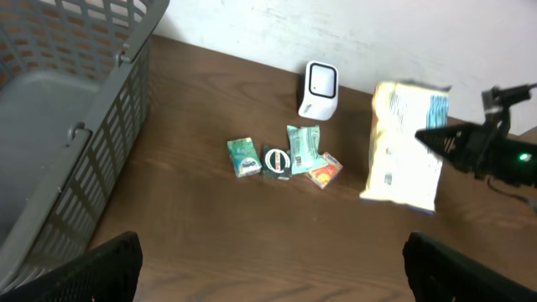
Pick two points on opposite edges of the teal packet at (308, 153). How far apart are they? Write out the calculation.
Physical span ~ 10.4 cm
Endpoints: (305, 126), (310, 171)
Apparent span = sqrt((310 - 305)**2 + (171 - 126)**2) = 45 px
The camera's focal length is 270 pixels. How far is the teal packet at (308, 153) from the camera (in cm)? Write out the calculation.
Depth = focal length * physical span / apparent span = 270 * 10.4 / 45 = 62.4 cm
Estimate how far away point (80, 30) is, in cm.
44.0
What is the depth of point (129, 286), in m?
0.092
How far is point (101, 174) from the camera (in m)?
0.348
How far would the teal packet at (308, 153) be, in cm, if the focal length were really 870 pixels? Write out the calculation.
Depth = focal length * physical span / apparent span = 870 * 10.4 / 45 = 201.1 cm
